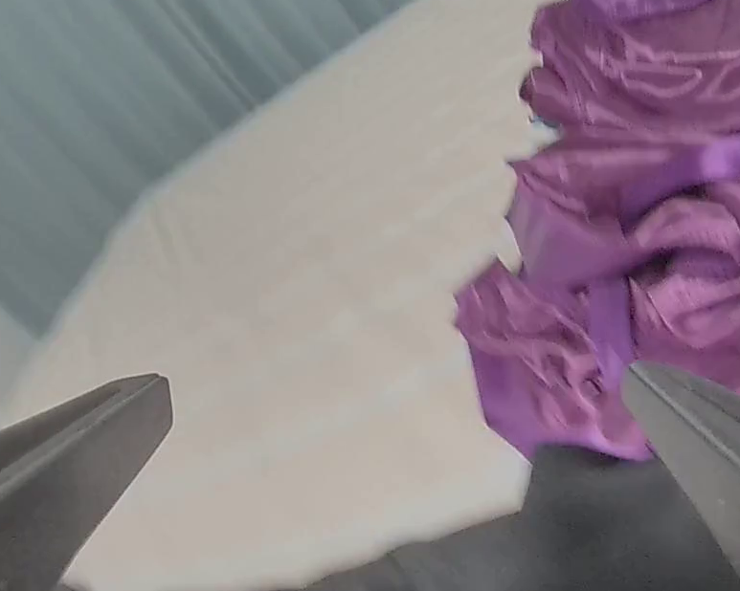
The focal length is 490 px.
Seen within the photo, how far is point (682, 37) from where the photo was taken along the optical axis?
20.5 cm

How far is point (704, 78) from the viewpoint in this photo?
0.617 ft

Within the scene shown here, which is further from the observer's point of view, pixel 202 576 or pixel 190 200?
pixel 190 200

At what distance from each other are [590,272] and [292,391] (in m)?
0.24

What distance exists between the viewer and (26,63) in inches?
52.35

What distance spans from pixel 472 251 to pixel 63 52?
1605 mm

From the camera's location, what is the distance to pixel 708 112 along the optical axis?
0.17m

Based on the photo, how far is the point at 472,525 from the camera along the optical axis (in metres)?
0.23

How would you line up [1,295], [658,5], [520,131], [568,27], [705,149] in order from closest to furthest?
[705,149] < [658,5] < [568,27] < [520,131] < [1,295]

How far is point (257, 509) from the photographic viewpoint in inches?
12.38

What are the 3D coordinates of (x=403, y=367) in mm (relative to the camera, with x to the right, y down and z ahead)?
(20, 45, 317)

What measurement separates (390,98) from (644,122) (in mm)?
485

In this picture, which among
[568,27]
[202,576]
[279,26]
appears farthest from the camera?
[279,26]

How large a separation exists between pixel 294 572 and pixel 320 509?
3.7cm

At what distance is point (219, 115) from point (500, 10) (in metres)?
1.12

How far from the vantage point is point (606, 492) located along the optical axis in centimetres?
16.4

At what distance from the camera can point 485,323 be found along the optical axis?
263 mm

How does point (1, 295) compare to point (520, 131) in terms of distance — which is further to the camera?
point (1, 295)

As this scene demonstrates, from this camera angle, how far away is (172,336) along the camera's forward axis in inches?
21.85

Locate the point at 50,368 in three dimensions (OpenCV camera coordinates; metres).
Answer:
(-0.524, 0.149, 0.770)

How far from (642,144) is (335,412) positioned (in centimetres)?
23.9

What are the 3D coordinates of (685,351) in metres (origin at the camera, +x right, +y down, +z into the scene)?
(0.103, 0.024, 0.152)

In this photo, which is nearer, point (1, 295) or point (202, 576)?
point (202, 576)
